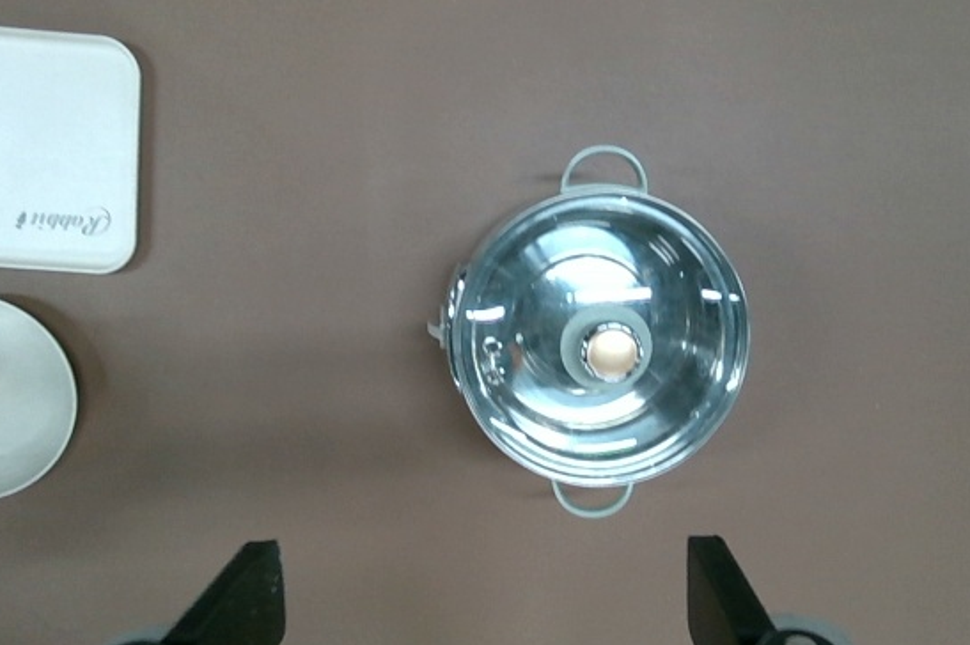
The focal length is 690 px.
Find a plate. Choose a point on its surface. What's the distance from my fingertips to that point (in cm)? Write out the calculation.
Where the fingertips would meet: pixel (485, 550), depth ≈ 16.4 cm
Plate: pixel (4, 422), depth ≈ 66.0 cm
Forward = object depth - fingertip depth = 66.0 - 16.4 = 49.6 cm
Right of the fingertips ≈ -50.0 cm
Down from the fingertips ≈ 5.9 cm
Distance = sqrt(forward^2 + right^2 + down^2) = sqrt(49.6^2 + (-50.0)^2 + 5.9^2) = 70.7 cm
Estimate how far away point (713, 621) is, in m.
0.126
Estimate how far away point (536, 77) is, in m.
0.660
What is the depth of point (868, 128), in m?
0.678
